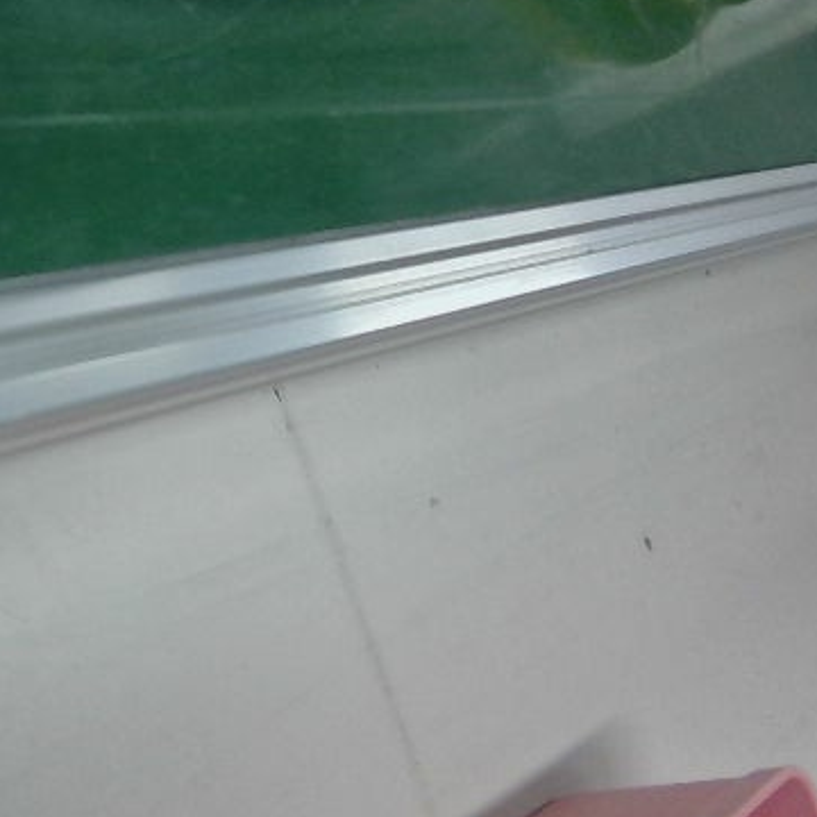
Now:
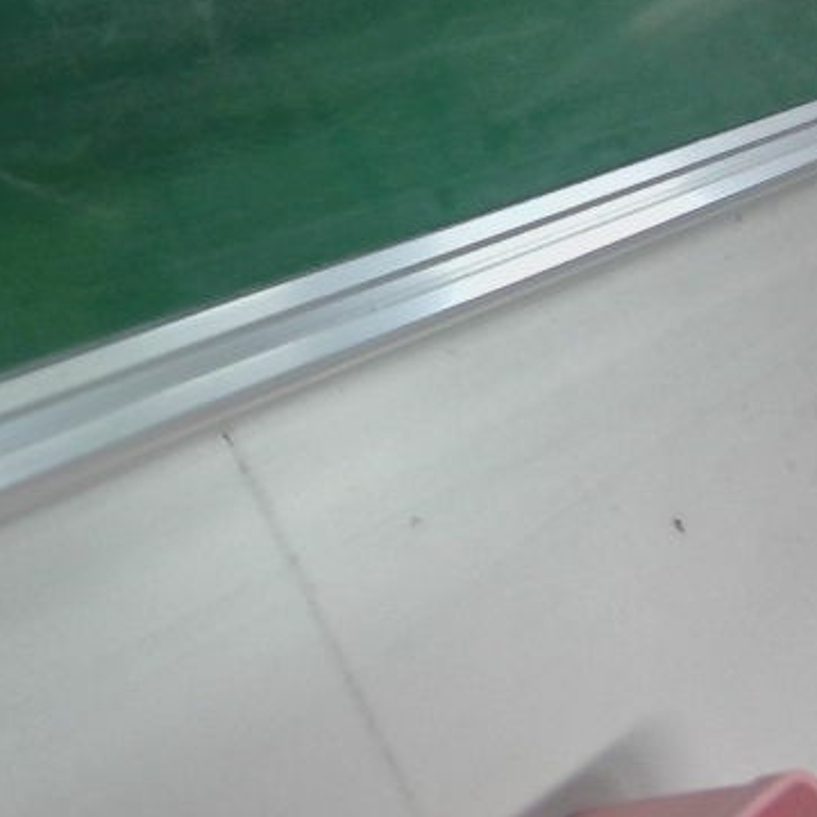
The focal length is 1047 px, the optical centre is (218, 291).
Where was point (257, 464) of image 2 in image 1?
[302, 423]
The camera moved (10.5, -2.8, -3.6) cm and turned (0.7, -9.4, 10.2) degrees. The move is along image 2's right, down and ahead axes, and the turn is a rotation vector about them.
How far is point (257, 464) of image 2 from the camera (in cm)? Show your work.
Same point in image 1: (302, 423)
Lens distortion: small
Without the rotation = (302, 423) rotated by (-0.7, 9.4, -10.2) degrees = (502, 407)
Shift in x = 502 - 257 = 245 px
Pixels from centre = 502 - 218 = 284 px
Depth = (focal length · move right - pixels from centre · move ahead) / shift = (1047 · 10.5 - 284 · (-3.6)) / 245 = (10993.5 - (-1022.4)) / 245 = 12015.9 / 245 = 49.0 cm
